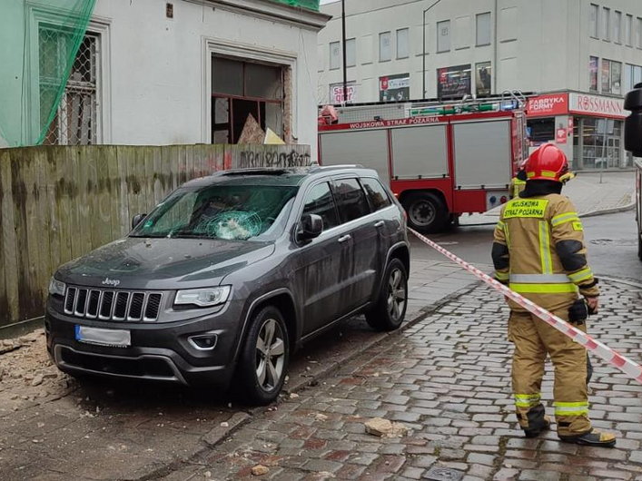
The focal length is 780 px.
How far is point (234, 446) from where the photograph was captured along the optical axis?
4.77m

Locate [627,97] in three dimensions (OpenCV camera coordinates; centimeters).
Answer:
(274, -128, 695)

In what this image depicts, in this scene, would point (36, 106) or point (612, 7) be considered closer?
point (36, 106)

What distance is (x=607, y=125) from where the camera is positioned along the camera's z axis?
48.5 meters

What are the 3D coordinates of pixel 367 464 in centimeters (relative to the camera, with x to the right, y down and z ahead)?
(26, 128, 444)

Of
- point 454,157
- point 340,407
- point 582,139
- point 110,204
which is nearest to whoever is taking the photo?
point 340,407

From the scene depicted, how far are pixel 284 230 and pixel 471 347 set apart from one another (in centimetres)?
230

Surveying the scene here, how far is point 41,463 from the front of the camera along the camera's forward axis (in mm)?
4526

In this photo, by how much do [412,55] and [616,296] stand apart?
45288 millimetres

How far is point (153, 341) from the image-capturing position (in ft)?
16.3

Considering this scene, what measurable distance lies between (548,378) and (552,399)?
1.72 feet

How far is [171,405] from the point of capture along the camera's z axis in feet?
18.0

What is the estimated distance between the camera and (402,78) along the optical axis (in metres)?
53.9

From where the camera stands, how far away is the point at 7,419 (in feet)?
17.2

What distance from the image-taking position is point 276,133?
42.3 feet

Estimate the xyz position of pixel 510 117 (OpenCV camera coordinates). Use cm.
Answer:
(415, -269, 1700)

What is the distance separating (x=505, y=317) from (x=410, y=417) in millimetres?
3558

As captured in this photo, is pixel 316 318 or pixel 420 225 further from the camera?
pixel 420 225

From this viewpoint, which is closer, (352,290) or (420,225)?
(352,290)

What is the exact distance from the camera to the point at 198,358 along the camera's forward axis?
5.00m

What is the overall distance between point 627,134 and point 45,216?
552cm

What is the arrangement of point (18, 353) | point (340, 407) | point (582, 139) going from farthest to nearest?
point (582, 139), point (18, 353), point (340, 407)

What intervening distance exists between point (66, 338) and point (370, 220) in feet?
10.3
